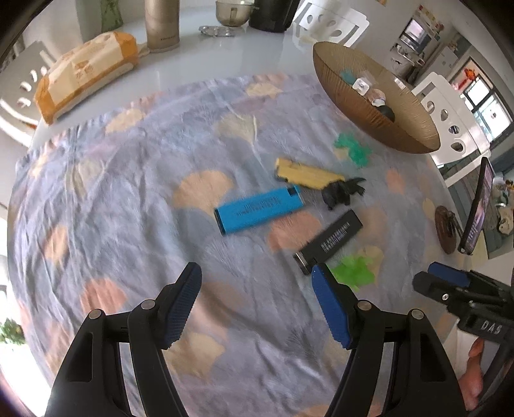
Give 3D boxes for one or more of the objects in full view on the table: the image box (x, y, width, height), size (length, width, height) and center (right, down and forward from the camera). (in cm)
1. black plastic toy: [322, 177, 44, 33], [5.4, 2.1, 3.0], [8.5, -1.4, 18.4] cm

